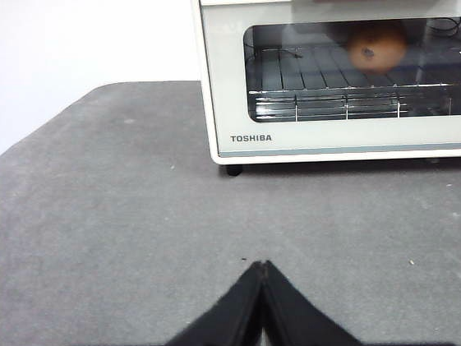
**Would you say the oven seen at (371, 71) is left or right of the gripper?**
Right, judging by the image.

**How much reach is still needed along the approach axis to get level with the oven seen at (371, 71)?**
The oven seen at (371, 71) is 25.6 centimetres ahead.

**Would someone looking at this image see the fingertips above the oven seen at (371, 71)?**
No.

